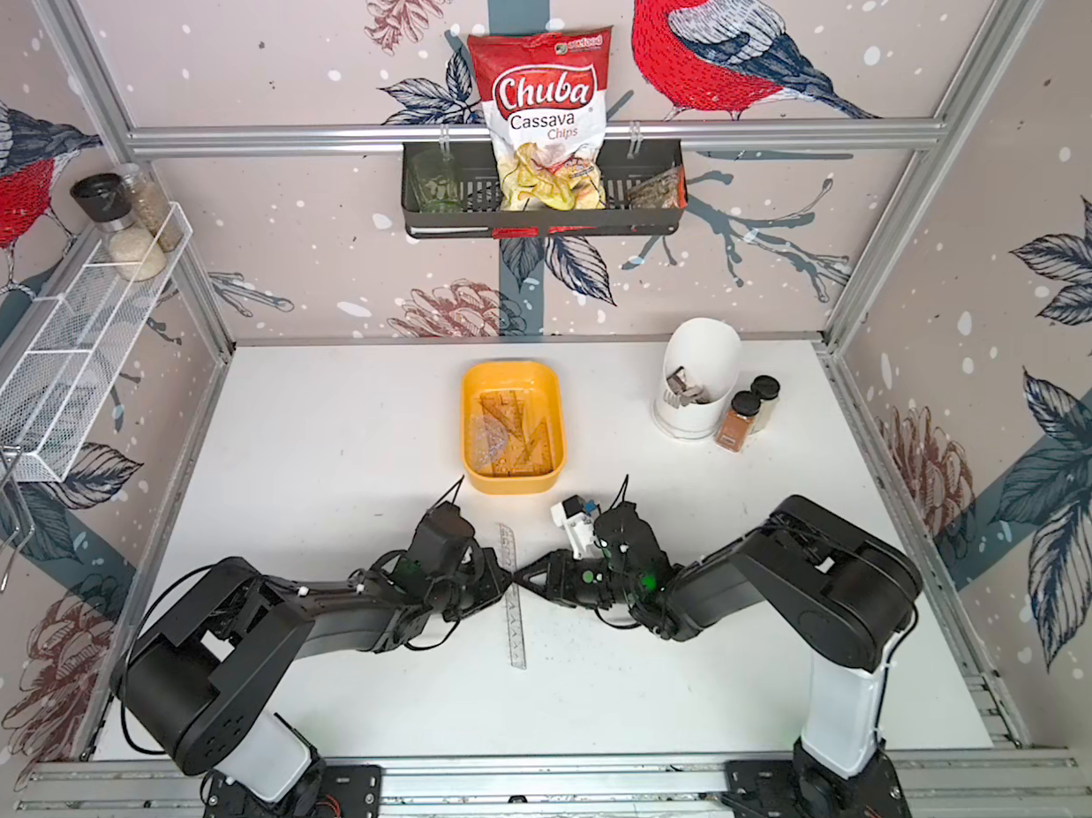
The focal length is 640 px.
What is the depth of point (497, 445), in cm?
106.2
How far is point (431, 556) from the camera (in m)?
0.717
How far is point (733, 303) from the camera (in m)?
1.241
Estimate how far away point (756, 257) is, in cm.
116.4
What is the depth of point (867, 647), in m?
0.486
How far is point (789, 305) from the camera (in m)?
1.230
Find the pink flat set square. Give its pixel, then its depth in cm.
(490, 437), 107.9 cm
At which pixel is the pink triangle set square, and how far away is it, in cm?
(530, 440), 107.7 cm
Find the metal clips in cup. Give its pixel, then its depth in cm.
(680, 392), 104.7 cm
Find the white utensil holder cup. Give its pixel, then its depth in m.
(708, 350), 1.023 m
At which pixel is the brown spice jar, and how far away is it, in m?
(733, 433), 1.035 m
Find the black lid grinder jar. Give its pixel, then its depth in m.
(106, 198), 0.784 m
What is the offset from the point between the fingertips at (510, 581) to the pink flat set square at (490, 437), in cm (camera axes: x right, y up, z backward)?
-3.1, 19.3, -17.2
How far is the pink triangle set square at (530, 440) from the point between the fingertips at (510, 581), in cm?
25.5
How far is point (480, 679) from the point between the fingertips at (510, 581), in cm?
13.5
